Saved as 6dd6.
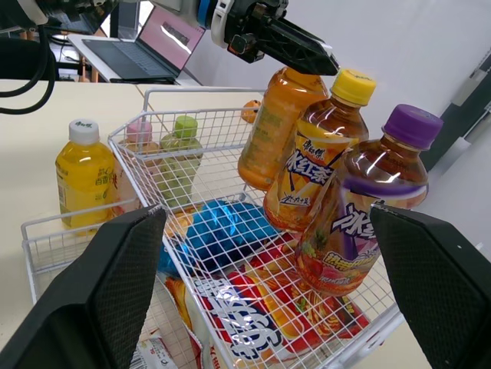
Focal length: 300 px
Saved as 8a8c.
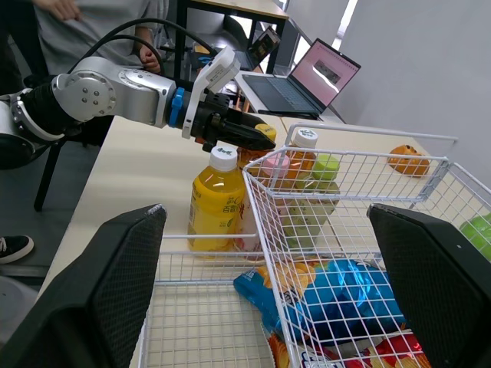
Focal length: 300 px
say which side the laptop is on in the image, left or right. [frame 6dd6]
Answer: left
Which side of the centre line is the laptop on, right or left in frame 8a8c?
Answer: right
